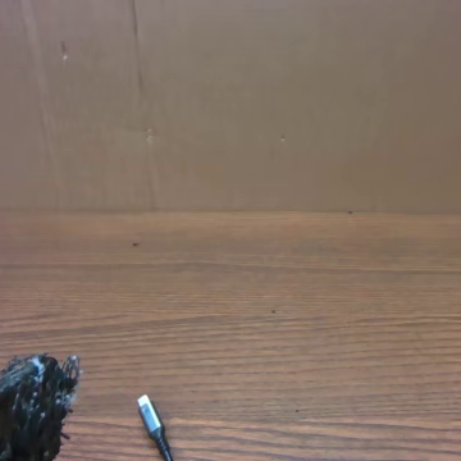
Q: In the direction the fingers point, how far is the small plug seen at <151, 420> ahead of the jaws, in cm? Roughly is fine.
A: 14 centimeters
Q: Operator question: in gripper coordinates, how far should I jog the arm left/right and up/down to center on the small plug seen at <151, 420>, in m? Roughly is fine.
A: 0.09 meters to the left, 0.17 meters down
